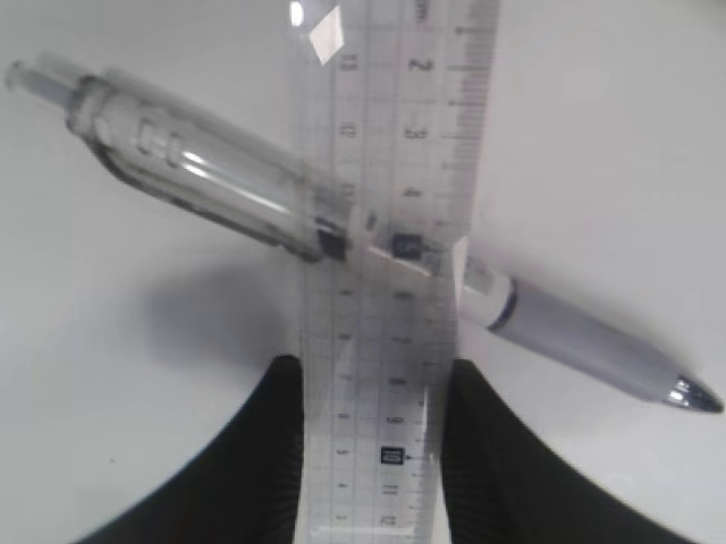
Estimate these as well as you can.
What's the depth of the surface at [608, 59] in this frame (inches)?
3.7 in

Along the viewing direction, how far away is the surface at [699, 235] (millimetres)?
105 mm

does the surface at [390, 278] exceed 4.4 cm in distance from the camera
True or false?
true

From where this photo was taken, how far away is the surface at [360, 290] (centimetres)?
10.0 cm

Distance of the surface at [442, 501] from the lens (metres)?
0.099 m

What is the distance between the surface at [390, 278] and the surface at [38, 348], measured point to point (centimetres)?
7.7 cm

